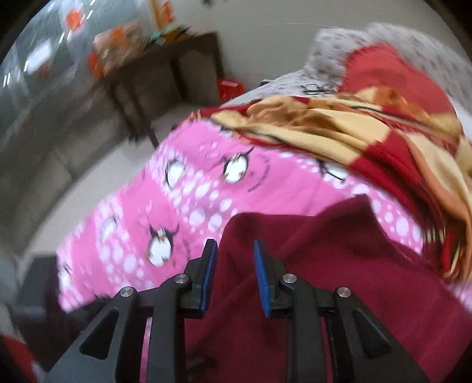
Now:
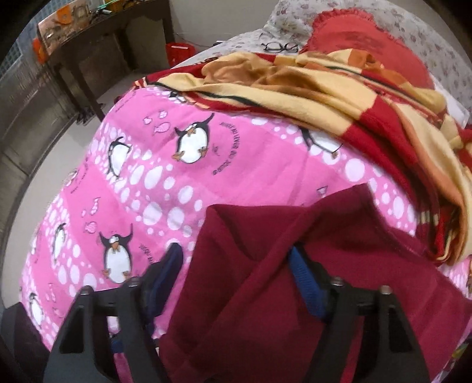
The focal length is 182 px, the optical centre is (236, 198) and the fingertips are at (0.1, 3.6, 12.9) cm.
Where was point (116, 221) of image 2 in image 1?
[166, 219]
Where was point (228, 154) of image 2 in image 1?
[260, 178]
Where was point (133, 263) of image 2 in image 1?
[173, 252]
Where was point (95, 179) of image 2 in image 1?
[151, 187]
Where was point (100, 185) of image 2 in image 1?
[155, 192]
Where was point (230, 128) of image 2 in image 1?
[265, 159]
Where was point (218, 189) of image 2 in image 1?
[250, 202]
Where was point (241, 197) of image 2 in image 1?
[266, 208]
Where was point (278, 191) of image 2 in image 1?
[294, 205]
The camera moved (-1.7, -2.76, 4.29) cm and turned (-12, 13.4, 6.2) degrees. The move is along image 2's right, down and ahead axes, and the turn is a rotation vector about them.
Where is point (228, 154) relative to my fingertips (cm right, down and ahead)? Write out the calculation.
In image 1: (260, 178)
Lens distortion: small
With the camera's turn undone = (260, 178) rotated by (12, -13.4, -6.2) degrees = (213, 138)
Disparity in y = 138 - 154 = -16 px
Pixels from centre = 138 - 198 = -60 px
Depth = (focal length * move down - pixels from centre * move ahead) / disparity = (182 * (-2.76) - (-60) * 4.29) / (-16) = (-502.32 - (-257.4)) / (-16) = -244.92 / (-16) = 15.3 cm
Right of the camera = (x - centre x) * depth / focal length = (228 - 236) * 15.3 / 182 = -0.7 cm
Down from the camera = (y - centre y) * depth / focal length = (154 - 198) * 15.3 / 182 = -3.7 cm
Offset = (right, down, depth) - fingertips = (-0.7, -3.7, 15.3) - (0.1, 3.6, 12.9) = (-0.8, -7.3, 2.4) cm
If I closed now, would that point be between the fingertips? no
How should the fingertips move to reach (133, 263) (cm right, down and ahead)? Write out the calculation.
In image 1: (173, 252)
Lens distortion: too large to triangulate
Estimated depth ≈ 14.0 cm
Right of the camera ≈ -9.4 cm
Down from the camera ≈ 6.0 cm
Offset = (right, down, depth) - fingertips = (-9.4, 6.0, 14.0) - (0.1, 3.6, 12.9) = (-9.5, 2.4, 1.1) cm
If I closed now, would that point be between the fingertips? no
